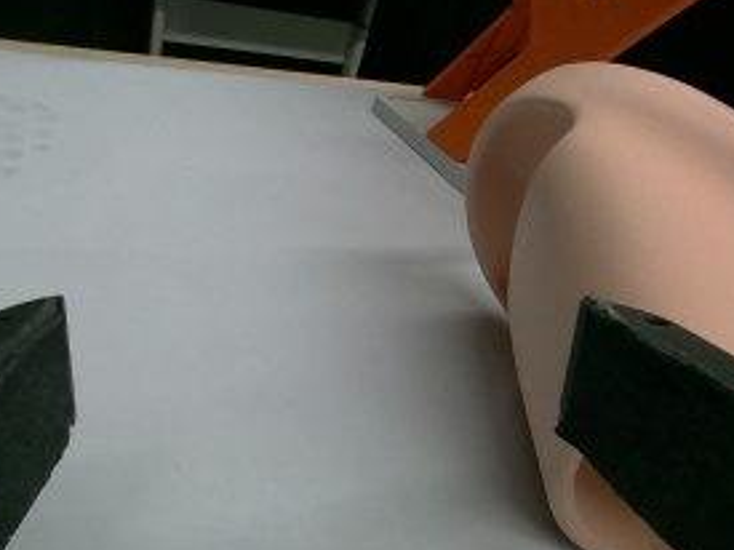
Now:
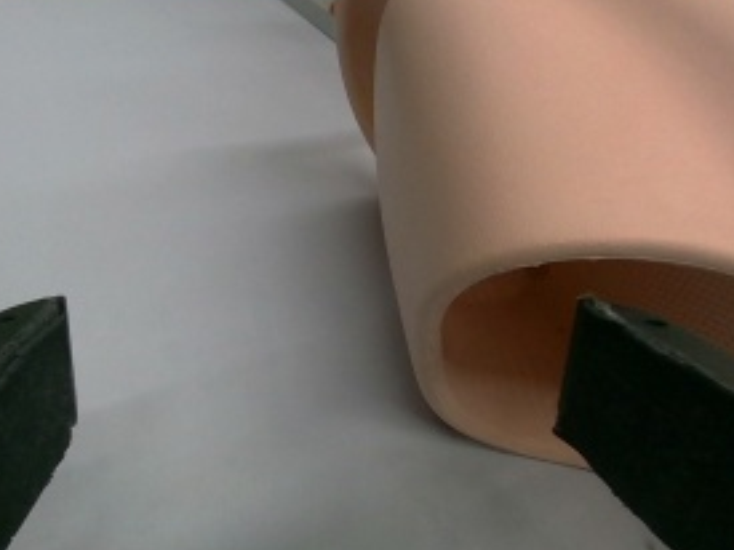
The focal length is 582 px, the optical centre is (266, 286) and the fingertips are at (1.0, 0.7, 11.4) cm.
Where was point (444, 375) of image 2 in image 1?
[578, 492]
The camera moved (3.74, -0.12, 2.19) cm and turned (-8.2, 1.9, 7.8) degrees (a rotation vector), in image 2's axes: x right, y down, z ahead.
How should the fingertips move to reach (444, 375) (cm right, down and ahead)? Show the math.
In image 1: (578, 492)
Lens distortion: small
Corrected for the turn = (578, 492) rotated by (8.2, -1.9, -7.8) degrees = (562, 360)
Disparity in x = 562 − 444 = 118 px
Pixels from centre = 562 − 266 = 296 px
Depth = (focal length × move right − pixels from centre × move ahead) ÷ disparity = (582 × 3.74 − 296 × 2.19) ÷ 118 = (2176.68 − 648.24) ÷ 118 = 1528.44 ÷ 118 = 13.0 cm
Right of the camera = (x − centre x) × depth ÷ focal length = (444 − 266) × 13.0 ÷ 582 = 4.0 cm
Down from the camera = (y − centre y) × depth ÷ focal length = (375 − 286) × 13.0 ÷ 582 = 2.0 cm
From the fingertips = (right, down, depth) − fingertips = (4.0, 2.0, 13.0) − (1.0, 0.7, 11.4) = (3.0, 1.3, 1.6) cm
Between the fingers? maybe
